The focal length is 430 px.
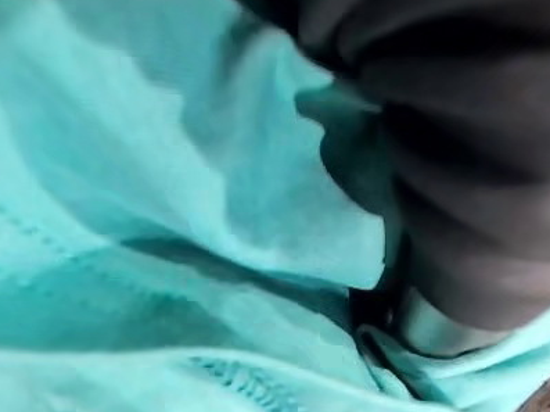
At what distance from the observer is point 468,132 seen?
0.069m

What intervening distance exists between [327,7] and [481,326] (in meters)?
0.059

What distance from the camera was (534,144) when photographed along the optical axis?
0.062m

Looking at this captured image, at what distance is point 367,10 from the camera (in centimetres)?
7.0

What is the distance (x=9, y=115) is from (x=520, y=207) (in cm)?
9.8

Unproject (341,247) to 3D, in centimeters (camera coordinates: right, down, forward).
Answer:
(1.2, 0.7, 7.7)

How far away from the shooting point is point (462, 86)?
0.210 feet

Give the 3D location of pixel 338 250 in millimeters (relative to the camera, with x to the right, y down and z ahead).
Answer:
(12, 8, 78)

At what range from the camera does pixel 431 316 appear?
0.074 metres

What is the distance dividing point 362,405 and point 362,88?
0.055m

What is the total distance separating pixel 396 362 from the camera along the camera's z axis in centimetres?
7.4

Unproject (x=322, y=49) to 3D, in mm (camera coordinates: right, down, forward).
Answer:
(8, -25, 76)

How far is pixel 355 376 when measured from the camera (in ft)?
0.237

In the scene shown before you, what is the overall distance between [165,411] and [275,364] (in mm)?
22

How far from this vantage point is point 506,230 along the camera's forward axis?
6.8 cm

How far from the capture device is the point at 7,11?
95 millimetres

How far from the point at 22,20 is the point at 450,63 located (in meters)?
0.081
